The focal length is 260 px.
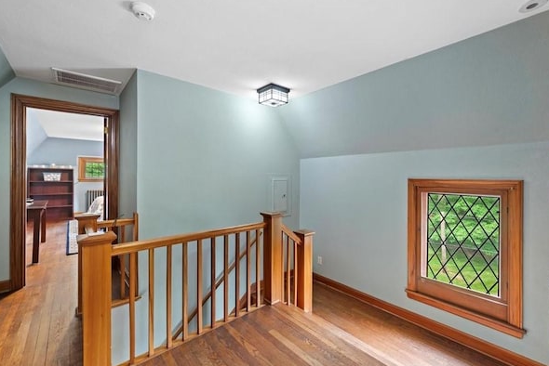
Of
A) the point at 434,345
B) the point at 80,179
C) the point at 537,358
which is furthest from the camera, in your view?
the point at 80,179

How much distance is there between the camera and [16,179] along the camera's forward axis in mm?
3028

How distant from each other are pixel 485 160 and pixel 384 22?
6.11 feet

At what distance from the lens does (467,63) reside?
2108 mm

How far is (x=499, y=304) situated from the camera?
260cm

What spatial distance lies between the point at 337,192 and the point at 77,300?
345cm

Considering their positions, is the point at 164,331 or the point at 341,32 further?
the point at 164,331

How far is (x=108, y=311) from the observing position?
5.12 feet

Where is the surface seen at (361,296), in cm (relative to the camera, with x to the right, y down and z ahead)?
(123, 161, 373)

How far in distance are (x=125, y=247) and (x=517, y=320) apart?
136 inches

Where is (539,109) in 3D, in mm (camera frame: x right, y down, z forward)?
(2133, -597, 2063)

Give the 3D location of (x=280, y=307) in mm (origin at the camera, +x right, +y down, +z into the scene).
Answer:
(58, 1174, 2491)

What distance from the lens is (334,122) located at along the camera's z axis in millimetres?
3501

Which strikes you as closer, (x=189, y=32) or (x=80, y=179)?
(x=189, y=32)

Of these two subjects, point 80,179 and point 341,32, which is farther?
point 80,179

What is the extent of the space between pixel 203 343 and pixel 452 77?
2.99 metres

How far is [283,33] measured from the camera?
1.93 m

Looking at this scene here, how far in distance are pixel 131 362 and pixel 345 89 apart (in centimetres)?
311

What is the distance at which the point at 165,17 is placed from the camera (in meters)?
1.76

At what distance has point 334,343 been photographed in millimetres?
2001

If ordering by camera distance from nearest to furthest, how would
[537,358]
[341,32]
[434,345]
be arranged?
[341,32]
[537,358]
[434,345]

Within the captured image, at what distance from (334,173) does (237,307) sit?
2547 mm

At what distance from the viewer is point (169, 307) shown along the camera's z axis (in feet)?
6.36
